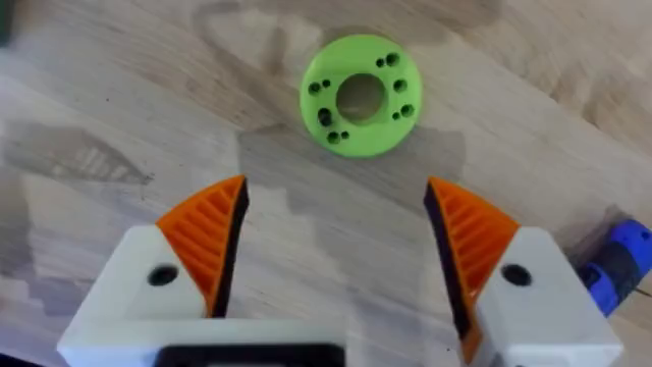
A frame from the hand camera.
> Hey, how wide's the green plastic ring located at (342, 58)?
3.5 inches
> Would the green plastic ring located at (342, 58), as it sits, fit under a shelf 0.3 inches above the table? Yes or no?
No
